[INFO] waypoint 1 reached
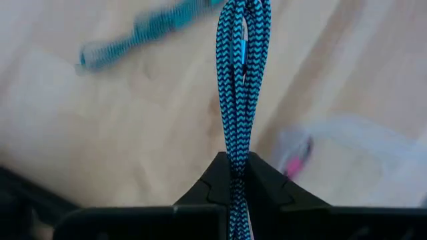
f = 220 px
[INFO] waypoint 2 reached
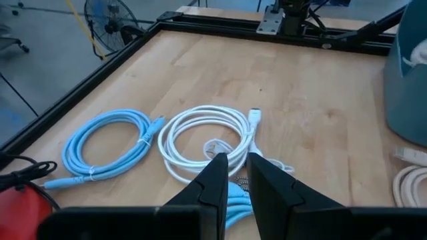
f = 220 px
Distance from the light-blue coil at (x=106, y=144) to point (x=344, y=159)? 367 mm.
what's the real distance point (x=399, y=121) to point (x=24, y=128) 599 mm.
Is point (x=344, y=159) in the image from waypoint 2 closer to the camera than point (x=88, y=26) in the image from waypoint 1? No.
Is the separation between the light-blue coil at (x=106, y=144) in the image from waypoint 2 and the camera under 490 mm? Yes.
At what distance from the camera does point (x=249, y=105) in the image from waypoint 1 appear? 95 mm.
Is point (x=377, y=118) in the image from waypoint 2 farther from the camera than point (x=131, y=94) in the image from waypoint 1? Yes.
